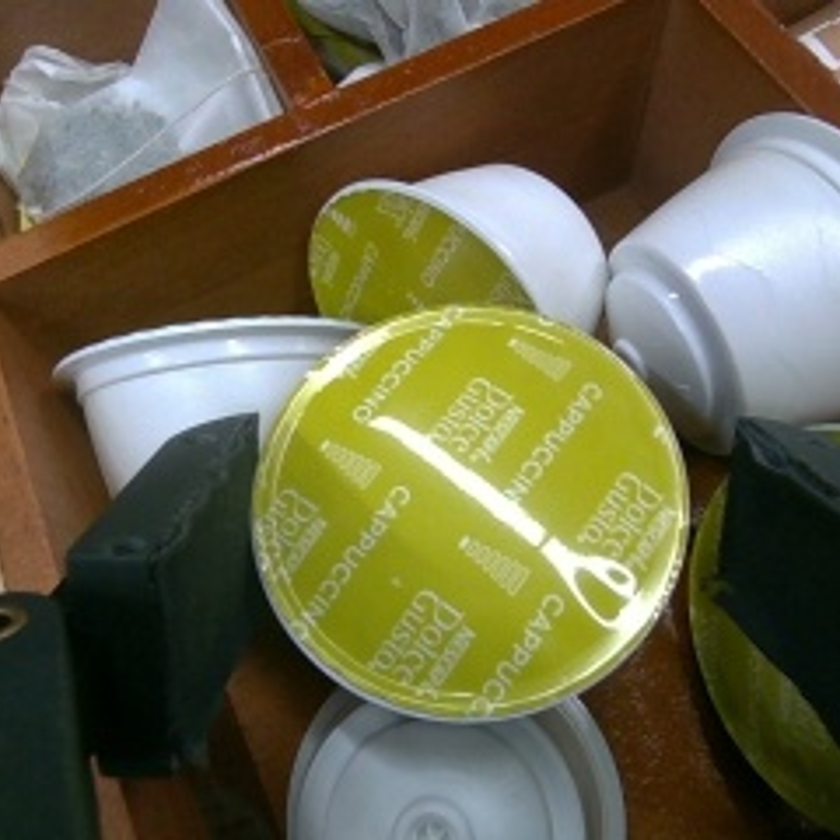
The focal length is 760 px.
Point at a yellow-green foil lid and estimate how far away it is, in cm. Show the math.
Position in the image: (474, 481)
Edge pixels: (253, 514), (684, 514)
Apparent span = 684 - 253 = 431 px
Actual span: about 4.8 cm
Depth = focal length * actual span / apparent span = 760 * 4.8 / 431 = 8.5 cm
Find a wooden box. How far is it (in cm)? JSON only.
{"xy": [596, 92], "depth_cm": 13.4}
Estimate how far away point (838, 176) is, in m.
0.102
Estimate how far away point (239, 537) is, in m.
0.080
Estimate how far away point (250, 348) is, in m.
0.107
